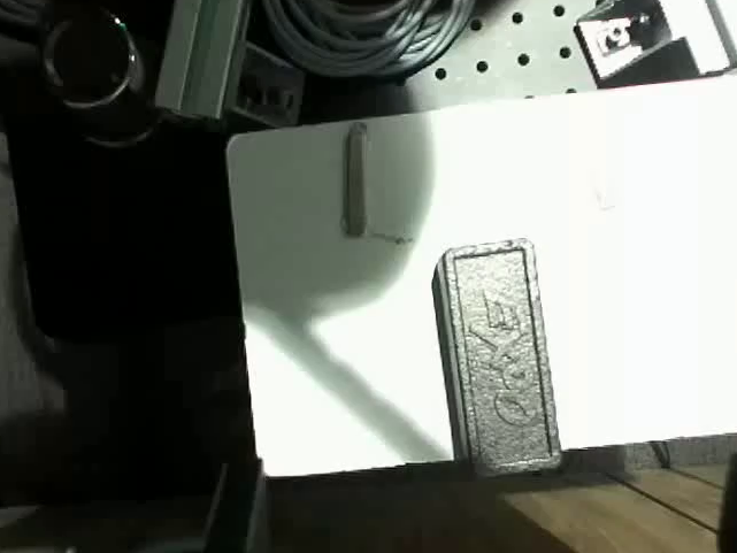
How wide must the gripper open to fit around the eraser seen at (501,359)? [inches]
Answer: 2.3 in
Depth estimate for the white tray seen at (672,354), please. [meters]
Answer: 0.473 m
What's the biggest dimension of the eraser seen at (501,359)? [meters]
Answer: 0.128 m
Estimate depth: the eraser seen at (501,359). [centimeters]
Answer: 46.4 cm
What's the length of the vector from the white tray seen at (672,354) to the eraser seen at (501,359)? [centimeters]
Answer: 9.7 cm
